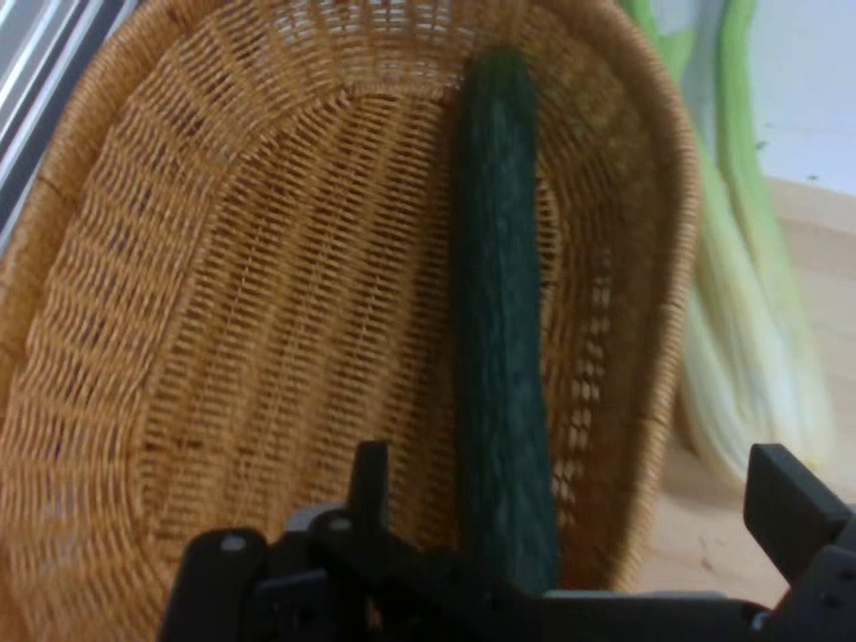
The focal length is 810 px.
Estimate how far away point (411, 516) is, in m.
0.35
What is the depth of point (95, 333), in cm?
36.4
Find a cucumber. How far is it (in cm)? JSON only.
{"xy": [502, 335], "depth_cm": 33.5}
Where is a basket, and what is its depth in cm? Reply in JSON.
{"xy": [201, 348], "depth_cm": 37.9}
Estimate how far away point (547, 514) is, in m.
0.30
